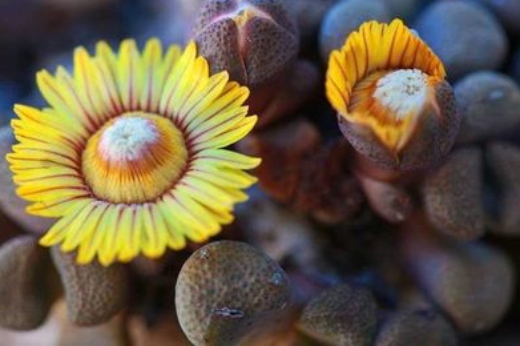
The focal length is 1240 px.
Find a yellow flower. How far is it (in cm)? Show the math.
Location: (132, 152)
Edges: (17, 184), (254, 117)
Apparent size = √((254 - 17)² + (184 - 117)²) = 246 px
Real size ≈ 1.7 cm
Distance from the camera = focal length × real size / apparent size = 1240 × 1.7 / 246 = 8.6 cm
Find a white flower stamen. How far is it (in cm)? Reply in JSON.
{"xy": [128, 139], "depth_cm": 8.6}
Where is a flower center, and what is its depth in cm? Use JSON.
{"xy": [134, 159], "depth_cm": 8.5}
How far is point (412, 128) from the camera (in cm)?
8.2
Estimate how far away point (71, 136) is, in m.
0.09
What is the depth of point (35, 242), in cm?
9.7
